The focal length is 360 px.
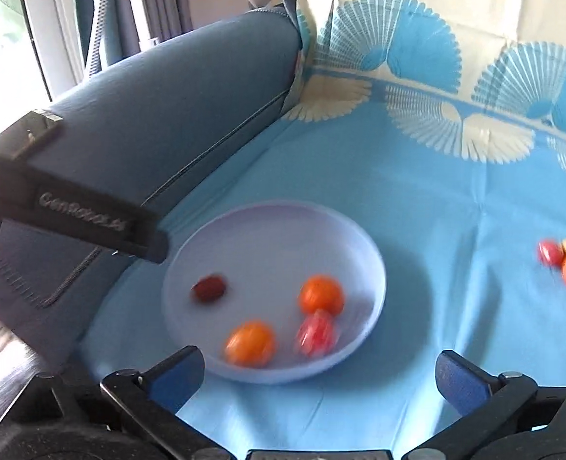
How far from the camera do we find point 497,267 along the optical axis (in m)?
0.327

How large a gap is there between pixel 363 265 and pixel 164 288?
0.587 ft

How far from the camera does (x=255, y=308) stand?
0.312 metres

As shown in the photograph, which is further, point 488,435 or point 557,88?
point 557,88

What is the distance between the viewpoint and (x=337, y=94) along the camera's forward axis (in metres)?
0.614

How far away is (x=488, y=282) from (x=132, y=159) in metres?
0.383

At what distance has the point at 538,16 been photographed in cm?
40.6

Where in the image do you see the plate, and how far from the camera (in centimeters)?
(275, 227), 37.6 centimeters

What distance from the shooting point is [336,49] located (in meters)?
0.587

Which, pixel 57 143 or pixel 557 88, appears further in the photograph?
pixel 557 88

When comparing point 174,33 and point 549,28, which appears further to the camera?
point 174,33

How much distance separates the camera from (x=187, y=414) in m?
0.250

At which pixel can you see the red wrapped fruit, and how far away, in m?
[316, 332], 0.267 m

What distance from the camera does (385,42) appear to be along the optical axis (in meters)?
0.552

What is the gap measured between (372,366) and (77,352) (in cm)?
25.7

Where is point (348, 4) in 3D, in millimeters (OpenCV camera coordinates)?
(101, -394, 538)

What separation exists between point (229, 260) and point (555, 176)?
1.549 feet

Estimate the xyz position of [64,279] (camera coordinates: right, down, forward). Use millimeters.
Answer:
(-201, 39, 290)

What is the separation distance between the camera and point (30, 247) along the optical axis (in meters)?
0.263
